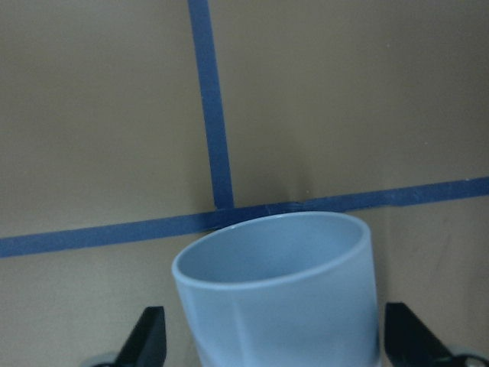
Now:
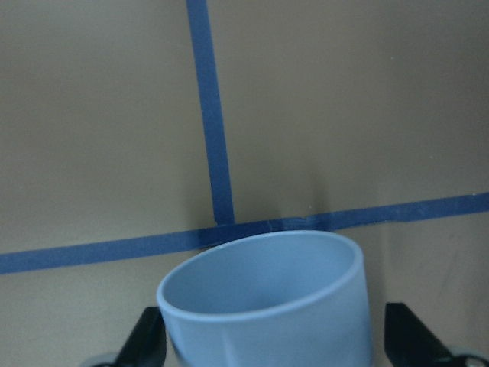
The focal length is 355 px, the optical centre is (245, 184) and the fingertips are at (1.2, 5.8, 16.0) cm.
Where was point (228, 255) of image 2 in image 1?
[238, 235]
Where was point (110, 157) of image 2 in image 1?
[112, 143]
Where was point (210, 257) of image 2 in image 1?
[221, 236]
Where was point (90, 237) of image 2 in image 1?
[93, 221]
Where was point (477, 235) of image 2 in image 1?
[469, 219]
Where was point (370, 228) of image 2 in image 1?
[365, 212]
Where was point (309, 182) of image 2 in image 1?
[306, 169]
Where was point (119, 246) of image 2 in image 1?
[122, 230]
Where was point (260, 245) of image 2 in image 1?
[270, 225]
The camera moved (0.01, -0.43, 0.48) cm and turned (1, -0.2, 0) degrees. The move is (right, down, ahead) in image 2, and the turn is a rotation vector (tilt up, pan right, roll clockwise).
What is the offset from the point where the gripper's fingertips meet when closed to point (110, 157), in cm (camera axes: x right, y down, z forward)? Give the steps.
In image 1: (112, 143)
Lens distortion: small
With the camera's turn undone = (112, 143) rotated by (-1, 0.2, 0) degrees = (114, 149)
Disparity in y = 149 - 157 = -8 px, too small to triangulate
Depth ≈ 17.6 cm
Right of the camera = (x - centre x) × depth / focal length = (110 - 245) × 17.6 / 355 = -6.7 cm
Down from the camera = (y - centre y) × depth / focal length = (157 - 184) × 17.6 / 355 = -1.3 cm
From the fingertips = (right, down, depth) - fingertips = (-6.7, -1.3, 17.6) - (1.2, 5.8, 16.0) = (-7.9, -7.1, 1.6) cm
Would the fingertips close on that exact spot? no
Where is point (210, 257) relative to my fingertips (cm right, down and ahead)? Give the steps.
In image 1: (221, 236)
Lens distortion: too large to triangulate
Depth ≈ 16.6 cm
Right of the camera = (x - centre x) × depth / focal length = (210 - 245) × 16.6 / 355 = -1.6 cm
Down from the camera = (y - centre y) × depth / focal length = (257 - 184) × 16.6 / 355 = 3.4 cm
From the fingertips = (right, down, depth) - fingertips = (-1.6, 3.4, 16.6) - (1.2, 5.8, 16.0) = (-2.8, -2.4, 0.6) cm
Would the fingertips close on that exact spot? no
